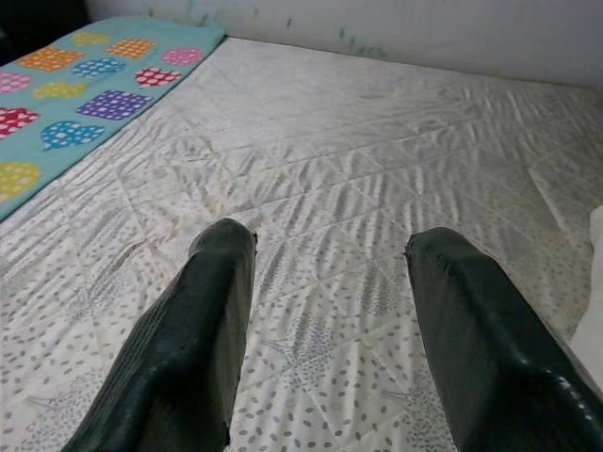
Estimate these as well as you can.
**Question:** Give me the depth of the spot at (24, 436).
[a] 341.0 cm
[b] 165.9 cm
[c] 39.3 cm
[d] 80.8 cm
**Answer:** [c] 39.3 cm

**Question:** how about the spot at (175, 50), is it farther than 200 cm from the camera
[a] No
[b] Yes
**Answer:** [a] No

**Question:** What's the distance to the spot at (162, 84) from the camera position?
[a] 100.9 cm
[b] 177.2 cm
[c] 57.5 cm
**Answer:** [a] 100.9 cm

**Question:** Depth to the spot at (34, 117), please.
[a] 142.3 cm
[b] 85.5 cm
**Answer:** [b] 85.5 cm

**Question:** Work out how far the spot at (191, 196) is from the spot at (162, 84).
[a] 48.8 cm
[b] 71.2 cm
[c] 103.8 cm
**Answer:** [a] 48.8 cm

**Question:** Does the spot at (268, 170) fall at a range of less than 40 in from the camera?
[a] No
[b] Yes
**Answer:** [b] Yes

